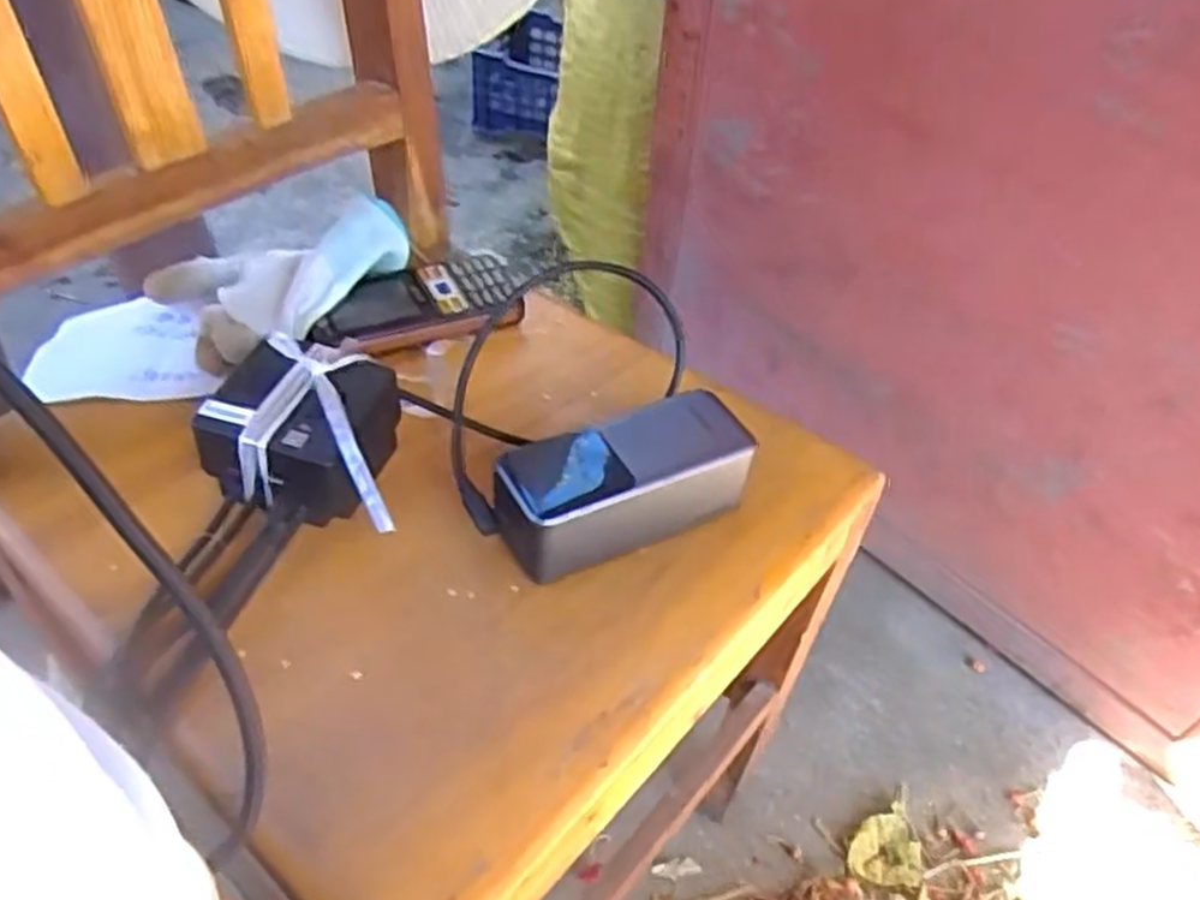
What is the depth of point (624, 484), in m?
0.45
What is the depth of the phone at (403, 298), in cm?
57.2
